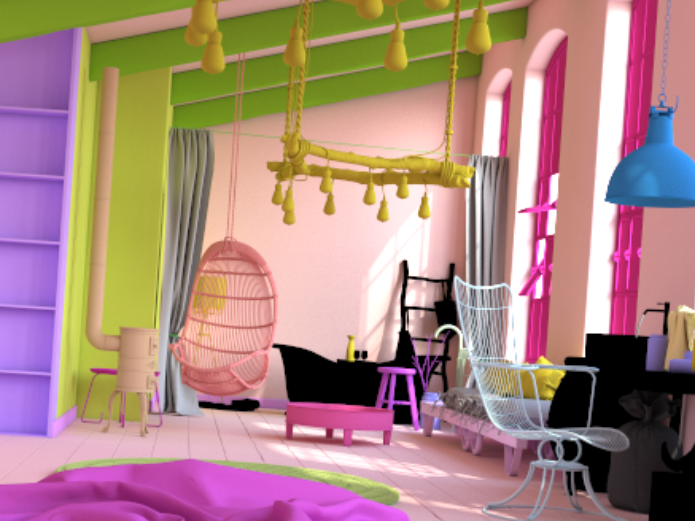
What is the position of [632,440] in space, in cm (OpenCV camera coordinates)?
(159, 102, 803)

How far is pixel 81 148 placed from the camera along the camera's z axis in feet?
36.2

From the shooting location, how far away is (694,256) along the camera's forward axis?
28.8ft

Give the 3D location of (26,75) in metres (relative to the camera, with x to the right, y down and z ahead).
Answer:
(-2.35, -1.35, 10.23)

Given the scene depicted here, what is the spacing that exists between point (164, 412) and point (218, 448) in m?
3.37

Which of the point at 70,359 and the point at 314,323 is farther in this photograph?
the point at 314,323

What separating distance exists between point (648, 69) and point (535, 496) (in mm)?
3781

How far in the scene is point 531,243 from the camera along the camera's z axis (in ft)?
44.8

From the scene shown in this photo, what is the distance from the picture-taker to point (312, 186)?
51.5 ft

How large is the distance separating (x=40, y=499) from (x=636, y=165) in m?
4.68

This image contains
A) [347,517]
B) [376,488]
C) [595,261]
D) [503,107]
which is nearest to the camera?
[347,517]

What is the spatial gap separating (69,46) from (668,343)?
4.98 metres

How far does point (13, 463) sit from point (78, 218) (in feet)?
11.2

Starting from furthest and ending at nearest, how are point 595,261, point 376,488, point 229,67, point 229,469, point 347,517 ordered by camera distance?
point 229,67, point 595,261, point 376,488, point 229,469, point 347,517

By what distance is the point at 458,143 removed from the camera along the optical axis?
1590 cm

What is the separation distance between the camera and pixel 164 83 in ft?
40.4

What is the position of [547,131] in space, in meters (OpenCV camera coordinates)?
(1.87, -1.21, 13.54)

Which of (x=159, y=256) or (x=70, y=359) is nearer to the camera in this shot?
(x=70, y=359)

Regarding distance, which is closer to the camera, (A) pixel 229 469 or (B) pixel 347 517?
(B) pixel 347 517

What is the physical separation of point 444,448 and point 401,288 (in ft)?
14.3

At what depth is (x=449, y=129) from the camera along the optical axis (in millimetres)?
11176

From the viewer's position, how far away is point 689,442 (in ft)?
28.2

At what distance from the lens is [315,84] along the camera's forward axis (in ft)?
51.1
